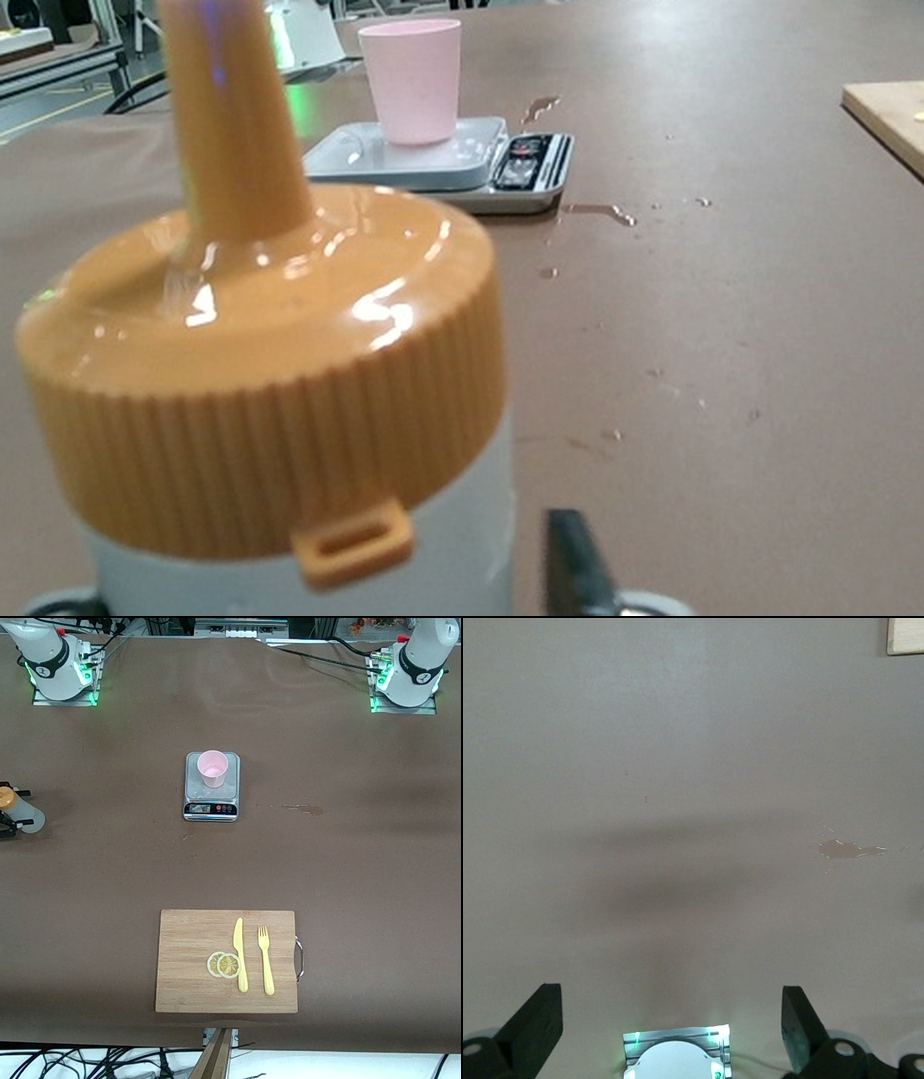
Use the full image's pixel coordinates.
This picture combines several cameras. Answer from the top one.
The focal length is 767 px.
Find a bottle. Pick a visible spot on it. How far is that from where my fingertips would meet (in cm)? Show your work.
Where the fingertips would meet: at (378, 538), depth: about 16.4 cm
Bottle: at (288, 378), depth: about 8.5 cm
Forward = object depth - fingertip depth = 8.5 - 16.4 = -7.9 cm
Right of the fingertips: about -0.5 cm
Down from the fingertips: about -4.7 cm
Distance = sqrt(forward^2 + right^2 + down^2) = sqrt((-7.9)^2 + (-0.5)^2 + (-4.7)^2) = 9.2 cm
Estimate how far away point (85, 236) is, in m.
0.58
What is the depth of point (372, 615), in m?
0.10
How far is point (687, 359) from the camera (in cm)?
34.2
